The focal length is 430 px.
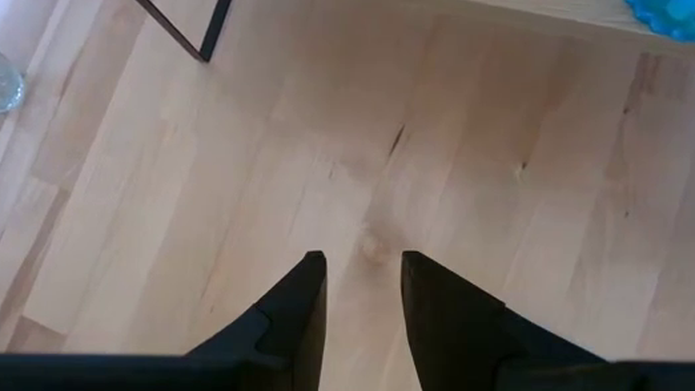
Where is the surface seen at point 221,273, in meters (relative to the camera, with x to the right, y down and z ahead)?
(-0.095, 0.058, 0.318)

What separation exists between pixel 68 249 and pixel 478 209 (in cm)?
32.0

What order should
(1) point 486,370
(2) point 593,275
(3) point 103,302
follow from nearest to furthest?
1. (1) point 486,370
2. (2) point 593,275
3. (3) point 103,302

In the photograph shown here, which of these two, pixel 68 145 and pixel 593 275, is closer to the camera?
pixel 593 275

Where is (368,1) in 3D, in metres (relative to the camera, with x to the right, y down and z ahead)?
(0.016, -0.152, 0.337)

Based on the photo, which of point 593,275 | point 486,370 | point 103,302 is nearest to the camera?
point 486,370

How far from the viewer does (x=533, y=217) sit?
300 millimetres

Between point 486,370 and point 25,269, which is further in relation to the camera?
point 25,269

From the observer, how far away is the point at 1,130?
359 mm

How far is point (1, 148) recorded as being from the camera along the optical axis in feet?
1.17

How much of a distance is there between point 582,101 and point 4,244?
465 mm

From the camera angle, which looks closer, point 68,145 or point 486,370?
point 486,370

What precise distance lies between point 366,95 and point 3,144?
31.9cm

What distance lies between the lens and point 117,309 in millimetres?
323

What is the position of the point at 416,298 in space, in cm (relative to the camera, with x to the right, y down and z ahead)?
(1.4, 2.2, 9.3)

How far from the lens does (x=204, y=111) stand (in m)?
0.34

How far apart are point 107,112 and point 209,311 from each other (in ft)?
0.62

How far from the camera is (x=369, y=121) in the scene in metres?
0.32

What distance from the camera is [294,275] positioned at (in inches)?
3.48

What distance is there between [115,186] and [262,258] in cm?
13.9

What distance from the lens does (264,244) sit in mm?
318

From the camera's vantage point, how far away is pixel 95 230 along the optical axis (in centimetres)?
33.5

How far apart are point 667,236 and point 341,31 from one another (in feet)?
0.87
